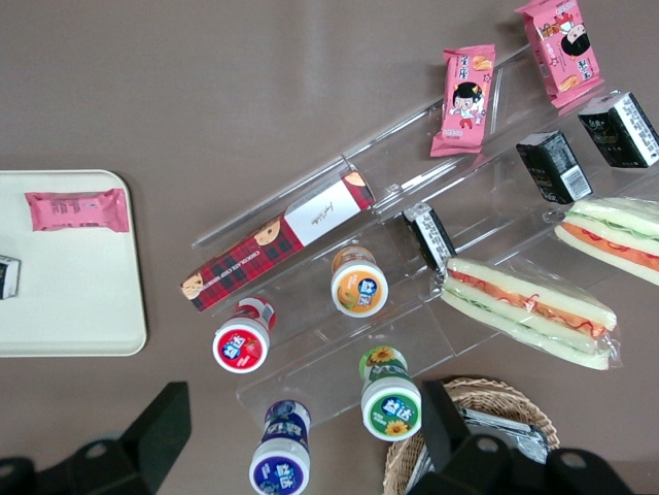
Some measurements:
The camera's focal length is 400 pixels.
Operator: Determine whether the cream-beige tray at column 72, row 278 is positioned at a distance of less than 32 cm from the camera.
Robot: no
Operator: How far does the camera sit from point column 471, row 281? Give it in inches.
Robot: approx. 14.9 in
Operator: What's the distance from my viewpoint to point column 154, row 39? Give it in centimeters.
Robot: approx. 48.7 cm
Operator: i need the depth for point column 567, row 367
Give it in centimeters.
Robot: approx. 59.3 cm
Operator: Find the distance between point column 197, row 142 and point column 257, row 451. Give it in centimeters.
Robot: approx. 37.4 cm
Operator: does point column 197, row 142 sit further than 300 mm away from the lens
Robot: yes
